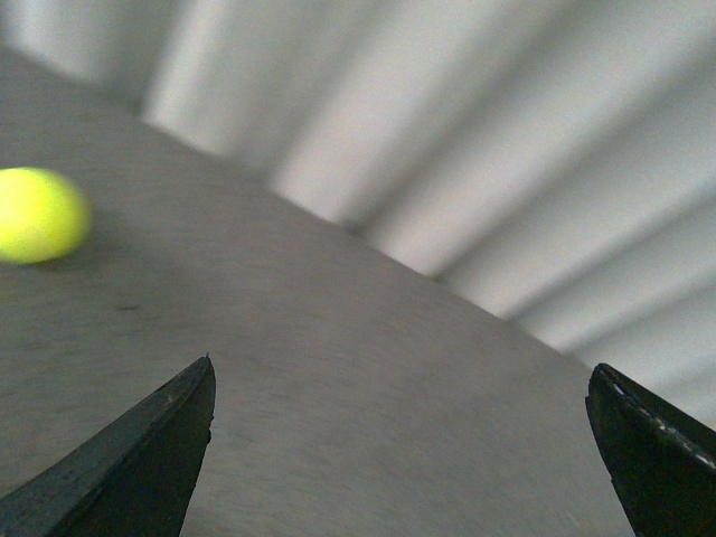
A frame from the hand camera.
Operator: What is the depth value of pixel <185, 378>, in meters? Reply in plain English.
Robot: From where the picture was taken, pixel <185, 378> is about 0.091 m away.
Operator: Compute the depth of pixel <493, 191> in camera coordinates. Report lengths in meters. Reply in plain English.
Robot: The depth of pixel <493, 191> is 0.502 m.
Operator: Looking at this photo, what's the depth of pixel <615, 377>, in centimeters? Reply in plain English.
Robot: Relative to the camera, pixel <615, 377> sits at a depth of 9.2 cm.
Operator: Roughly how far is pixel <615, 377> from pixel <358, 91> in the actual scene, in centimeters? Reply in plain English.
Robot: The distance separating pixel <615, 377> and pixel <358, 91> is roughly 41.1 cm.
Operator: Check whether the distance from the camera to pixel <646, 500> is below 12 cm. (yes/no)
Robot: Yes
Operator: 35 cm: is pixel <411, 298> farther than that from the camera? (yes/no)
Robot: Yes
